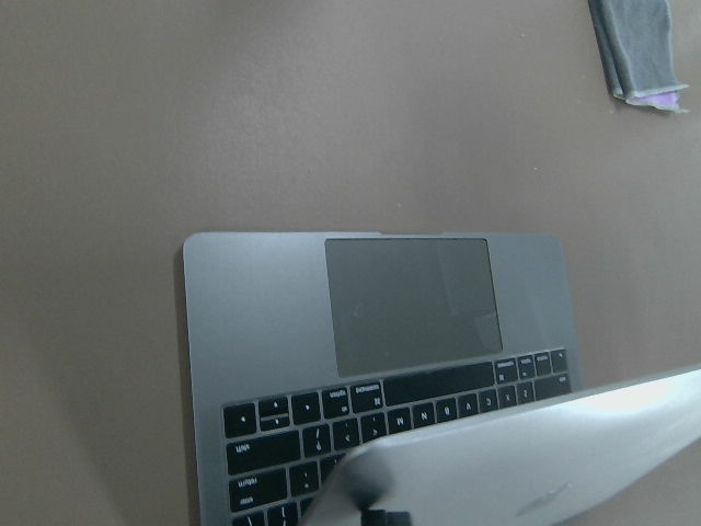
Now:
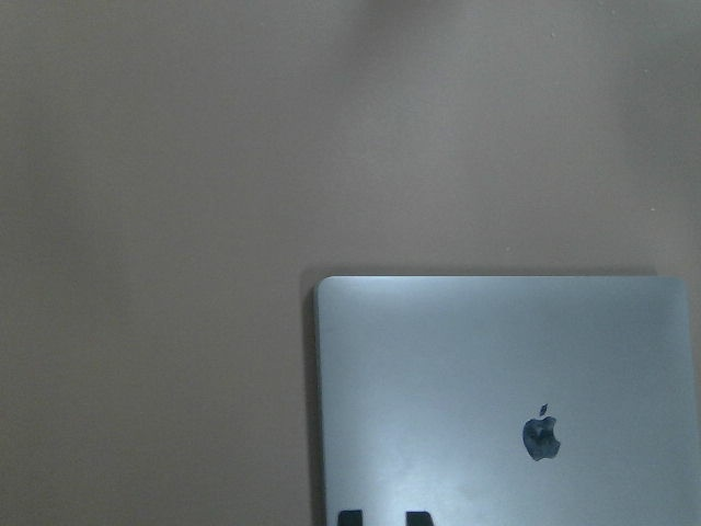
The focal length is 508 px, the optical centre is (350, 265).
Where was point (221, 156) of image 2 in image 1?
[97, 92]
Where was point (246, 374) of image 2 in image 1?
[137, 336]
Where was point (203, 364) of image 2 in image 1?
[83, 327]
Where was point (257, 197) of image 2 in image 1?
[142, 140]
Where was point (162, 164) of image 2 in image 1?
[24, 98]
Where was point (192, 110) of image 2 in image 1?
[59, 39]
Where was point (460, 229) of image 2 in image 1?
[365, 182]
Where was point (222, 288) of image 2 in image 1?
[104, 241]
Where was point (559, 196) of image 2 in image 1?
[457, 153]
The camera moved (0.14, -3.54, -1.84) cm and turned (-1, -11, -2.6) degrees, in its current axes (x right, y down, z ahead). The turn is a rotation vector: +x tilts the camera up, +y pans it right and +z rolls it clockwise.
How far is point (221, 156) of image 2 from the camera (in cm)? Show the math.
In image 1: (97, 92)
Lens distortion: small
Corrected for the turn = (97, 92) rotated by (1, 11, 2.6) degrees = (216, 86)
Parallax in y = 86 - 156 = -70 px
Pixels from centre = 86 - 265 = -179 px
Depth = (focal length * move down - pixels from centre * move ahead) / parallax = (508 * (-3.54) - (-179) * (-1.84)) / (-70) = (-1798.32 - 329.36) / (-70) = -2127.68 / (-70) = 30.4 cm
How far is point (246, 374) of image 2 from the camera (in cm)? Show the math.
In image 1: (137, 336)
Lens distortion: small
Corrected for the turn = (137, 336) rotated by (1, 11, 2.6) degrees = (242, 316)
Parallax in y = 316 - 374 = -58 px
Pixels from centre = 316 - 265 = 51 px
Depth = (focal length * move down - pixels from centre * move ahead) / parallax = (508 * (-3.54) - 51 * (-1.84)) / (-58) = (-1798.32 - (-93.84)) / (-58) = -1704.48 / (-58) = 29.4 cm
